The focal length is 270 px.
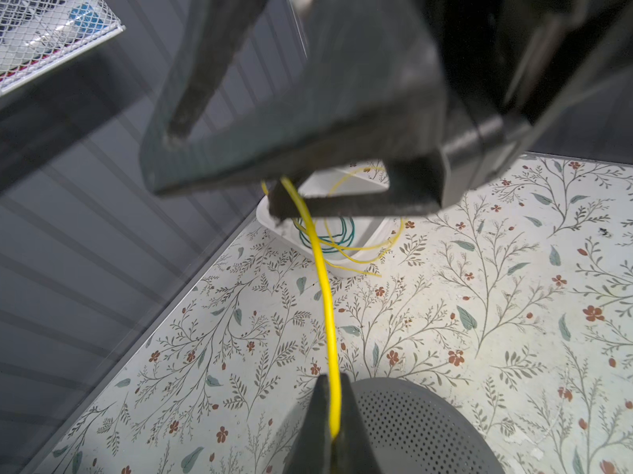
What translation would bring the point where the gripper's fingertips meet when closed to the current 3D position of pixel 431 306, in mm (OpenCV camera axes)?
(156, 39, 267)

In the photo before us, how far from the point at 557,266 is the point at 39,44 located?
0.62 meters

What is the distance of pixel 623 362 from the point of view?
260 millimetres

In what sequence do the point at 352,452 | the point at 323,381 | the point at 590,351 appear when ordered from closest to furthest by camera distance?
the point at 352,452
the point at 323,381
the point at 590,351

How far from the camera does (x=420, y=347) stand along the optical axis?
335 mm

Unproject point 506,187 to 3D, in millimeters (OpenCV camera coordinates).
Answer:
(320, -77, 429)

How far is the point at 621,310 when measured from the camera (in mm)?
284

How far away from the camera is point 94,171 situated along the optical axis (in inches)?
16.26

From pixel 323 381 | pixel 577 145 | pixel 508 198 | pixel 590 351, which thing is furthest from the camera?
pixel 577 145

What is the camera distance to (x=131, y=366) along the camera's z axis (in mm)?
473

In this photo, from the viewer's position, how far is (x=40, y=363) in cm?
43.2

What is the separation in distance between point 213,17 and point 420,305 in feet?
1.23

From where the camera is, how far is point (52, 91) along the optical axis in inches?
14.17

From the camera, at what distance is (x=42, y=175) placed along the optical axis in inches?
14.80

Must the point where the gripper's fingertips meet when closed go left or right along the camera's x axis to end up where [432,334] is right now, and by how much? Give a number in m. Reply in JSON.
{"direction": "right", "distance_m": 0.147}

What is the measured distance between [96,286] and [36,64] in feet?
1.05

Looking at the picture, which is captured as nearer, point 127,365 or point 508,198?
point 508,198

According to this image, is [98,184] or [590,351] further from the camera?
[98,184]

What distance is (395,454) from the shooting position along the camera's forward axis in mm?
232

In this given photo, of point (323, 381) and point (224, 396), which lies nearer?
point (323, 381)

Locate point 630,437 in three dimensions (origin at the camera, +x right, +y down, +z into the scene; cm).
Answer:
(29.3, 17.5, 23.0)

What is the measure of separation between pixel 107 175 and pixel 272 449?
434 millimetres

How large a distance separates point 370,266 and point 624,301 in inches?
12.01

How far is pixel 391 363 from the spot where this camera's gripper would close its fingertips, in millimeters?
279

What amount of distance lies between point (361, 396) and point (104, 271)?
1.469ft

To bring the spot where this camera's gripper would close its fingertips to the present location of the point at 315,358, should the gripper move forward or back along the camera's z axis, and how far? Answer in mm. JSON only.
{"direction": "forward", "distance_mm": 281}

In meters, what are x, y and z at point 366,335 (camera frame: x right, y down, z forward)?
(0.072, 0.129, 0.368)
